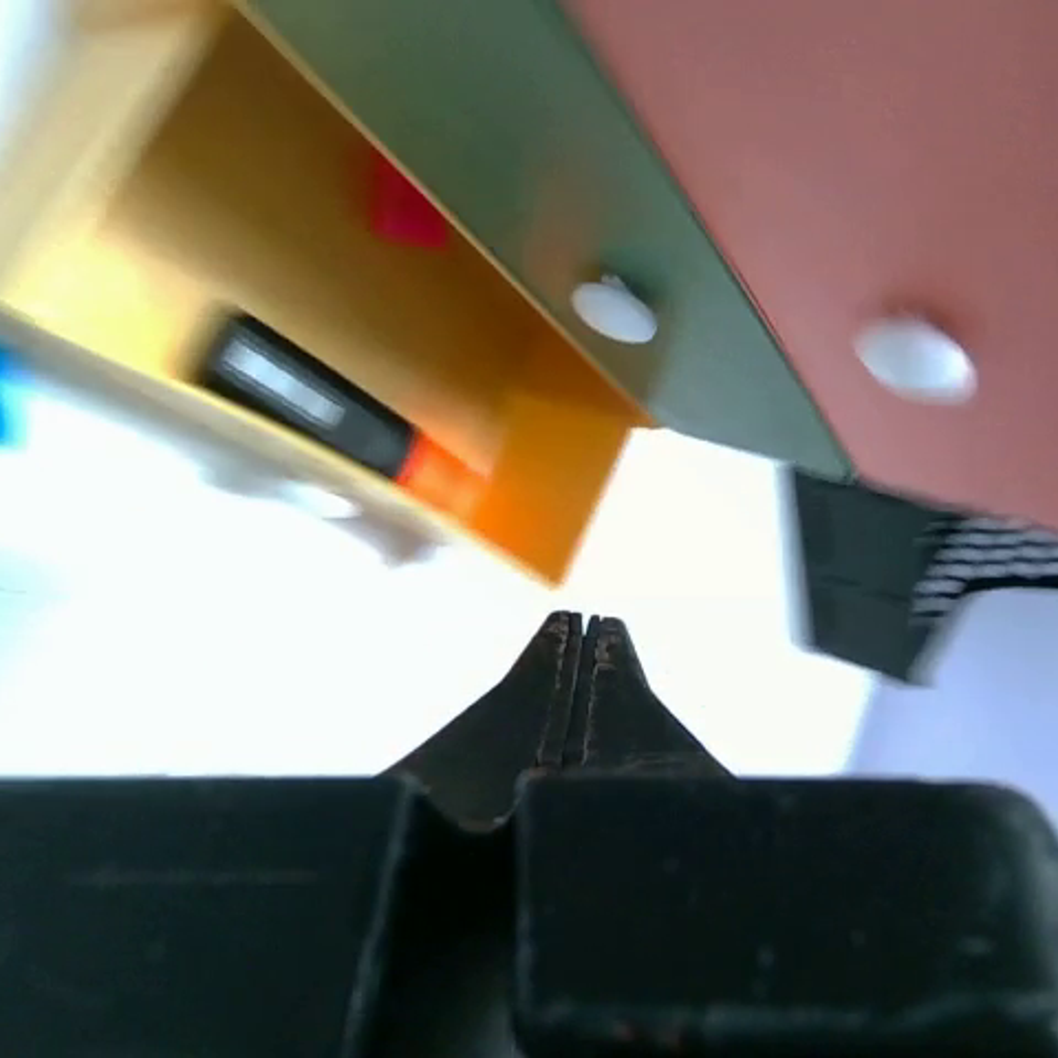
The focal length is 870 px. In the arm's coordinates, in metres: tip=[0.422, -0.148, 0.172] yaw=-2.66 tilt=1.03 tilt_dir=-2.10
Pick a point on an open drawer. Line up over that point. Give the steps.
Open drawer: at (263, 265)
Spot straight below the gripper: (133, 464)
Error right in the image ≈ 0.046 m
Error up in the image ≈ 0.048 m
Image right, in the arm's axes = (cos(yaw), sin(yaw)) = (cos(-2.66), sin(-2.66)) = (-0.886, -0.463)
Image up, in the arm's axes = (-sin(yaw), cos(yaw)) = (0.463, -0.886)
Move = error right * image right + error up * image up = 0.046 * (-0.886, -0.463) + 0.048 * (0.463, -0.886) = (-0.019, -0.064) m
Target = tip + move = (0.422, -0.148) + (-0.019, -0.064) = (0.403, -0.212) m
Distance to move = sqrt((-0.019)^2 + (-0.064)^2) = 0.067 m
Lined up before the move (within 0.02 m)? 0.067 >= 0.02, so no
